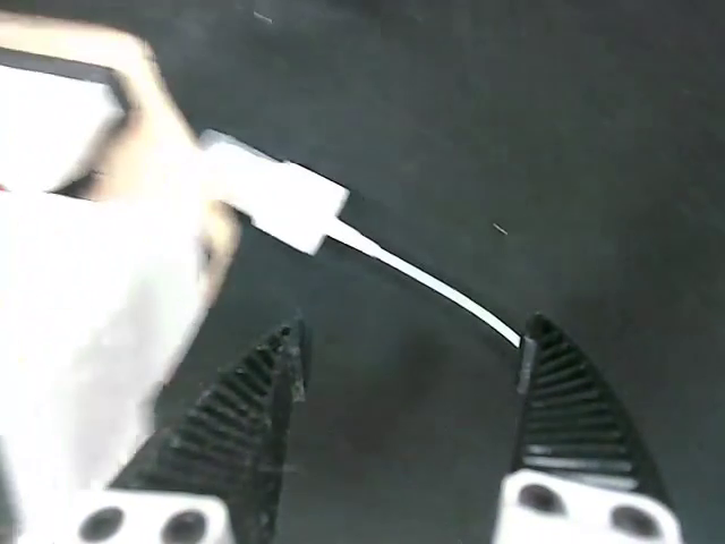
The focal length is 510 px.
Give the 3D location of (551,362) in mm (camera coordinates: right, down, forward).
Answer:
(40, 20, 106)

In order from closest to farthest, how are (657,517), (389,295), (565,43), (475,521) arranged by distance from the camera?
(657,517) → (565,43) → (389,295) → (475,521)

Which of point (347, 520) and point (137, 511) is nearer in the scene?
point (137, 511)

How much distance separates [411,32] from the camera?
0.150m

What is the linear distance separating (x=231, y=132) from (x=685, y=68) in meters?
0.139

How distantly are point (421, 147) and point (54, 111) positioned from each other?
4.51 inches

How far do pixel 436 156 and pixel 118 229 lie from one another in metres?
0.104

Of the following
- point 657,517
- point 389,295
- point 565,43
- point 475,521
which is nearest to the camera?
point 657,517

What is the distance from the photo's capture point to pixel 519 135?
6.44 inches

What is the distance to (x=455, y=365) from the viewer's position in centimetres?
20.4

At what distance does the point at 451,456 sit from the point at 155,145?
0.566 ft

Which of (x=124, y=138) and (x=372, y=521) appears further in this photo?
(x=372, y=521)

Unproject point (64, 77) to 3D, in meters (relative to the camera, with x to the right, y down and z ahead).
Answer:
(-0.088, -0.057, 0.156)

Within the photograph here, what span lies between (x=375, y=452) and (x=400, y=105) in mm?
147

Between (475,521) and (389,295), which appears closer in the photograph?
(389,295)

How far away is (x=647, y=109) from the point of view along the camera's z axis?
15.9 centimetres

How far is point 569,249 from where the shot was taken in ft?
0.596

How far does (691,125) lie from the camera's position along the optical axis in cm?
16.1

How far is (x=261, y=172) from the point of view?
16.3 centimetres

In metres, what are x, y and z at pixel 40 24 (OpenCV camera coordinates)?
(-0.093, -0.071, 0.152)

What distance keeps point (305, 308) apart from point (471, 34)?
109 millimetres

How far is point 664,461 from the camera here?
0.748 feet

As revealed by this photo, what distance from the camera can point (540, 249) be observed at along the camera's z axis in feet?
0.597
